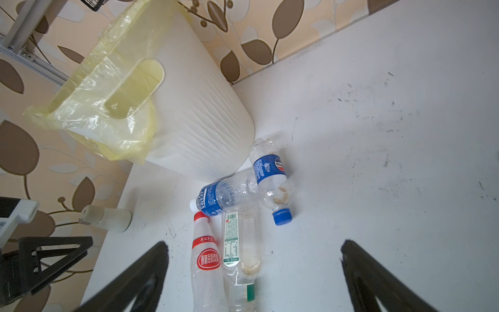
> Is the green-and-white label at <231, 235> positioned to the left or right of the gripper in this frame?
left
> Looking down from my wrist, is the blue cap at <283, 218> off to my left? Answer yes or no.
No.
> Estimate how far the white cap at <193, 204> sits to the left or right of the gripper tips. (in inches) Just the number. Count right as positive.
-5.4
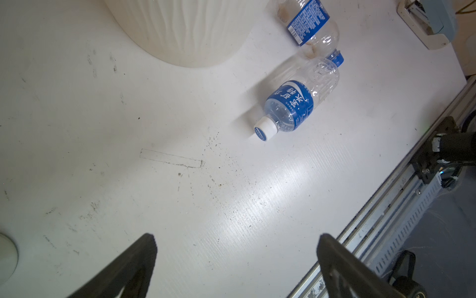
> Is the bottle at <290, 104> positioned to the left or right of the gripper in this frame?
right
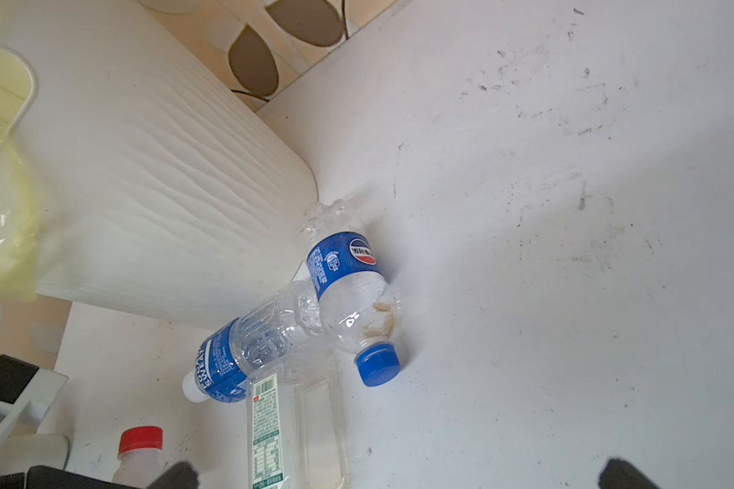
> Is the green-and-white label at <264, 408> positioned to the left or right of the gripper in this frame?
left
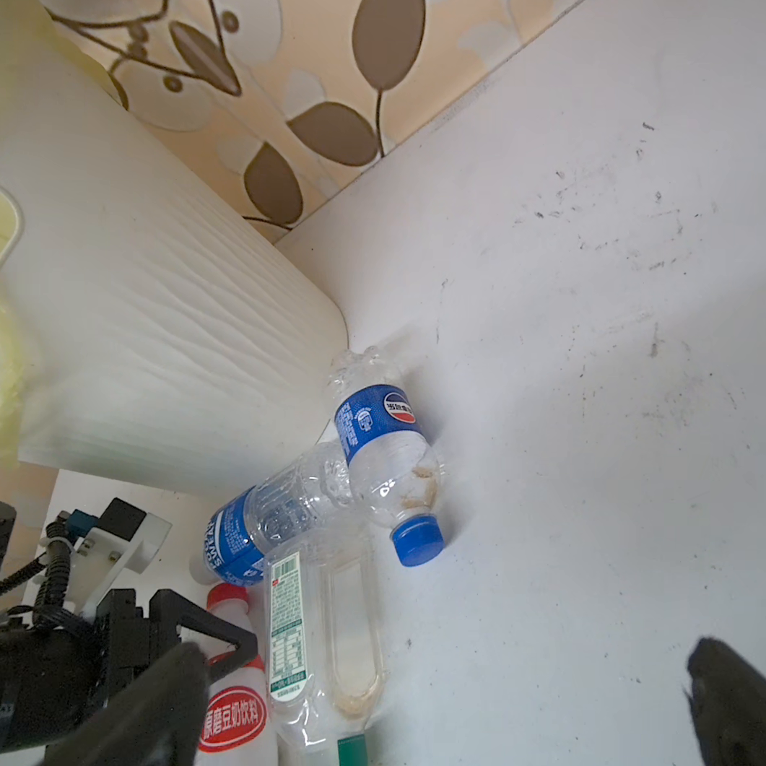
> Is the green-and-white label at <286, 577> positioned to the left or right of the gripper in this frame?
left
